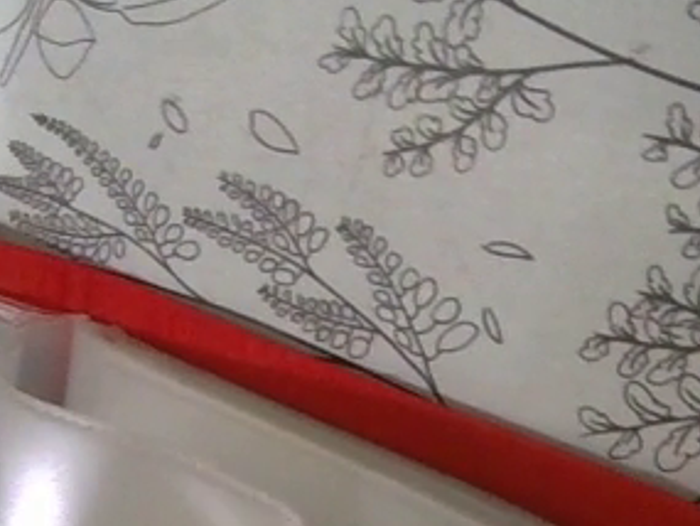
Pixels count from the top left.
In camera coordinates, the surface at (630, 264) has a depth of 0.10 metres.
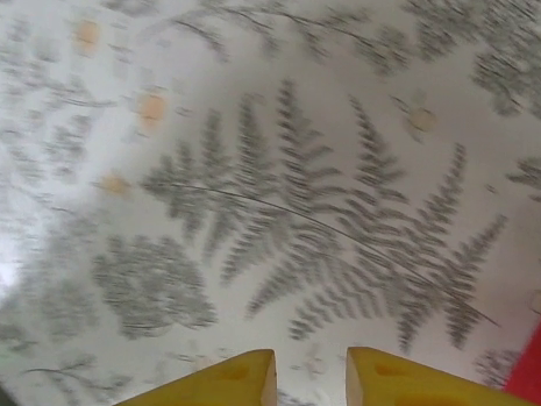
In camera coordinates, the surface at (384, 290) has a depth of 0.17 metres.
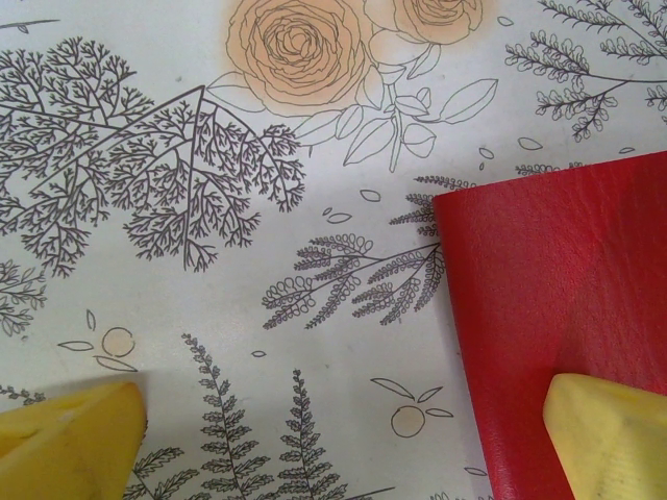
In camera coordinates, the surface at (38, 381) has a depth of 0.09 metres.
